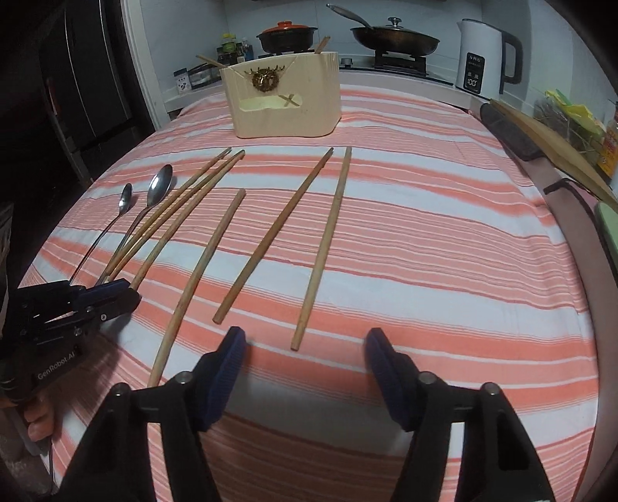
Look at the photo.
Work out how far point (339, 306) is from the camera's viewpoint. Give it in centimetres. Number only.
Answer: 14.2
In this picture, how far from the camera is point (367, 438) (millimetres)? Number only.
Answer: 93
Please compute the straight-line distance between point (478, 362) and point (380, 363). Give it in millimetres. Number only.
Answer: 74
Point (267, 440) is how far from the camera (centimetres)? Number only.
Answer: 9.7
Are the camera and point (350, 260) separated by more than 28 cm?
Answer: no
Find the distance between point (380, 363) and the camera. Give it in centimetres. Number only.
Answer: 9.4
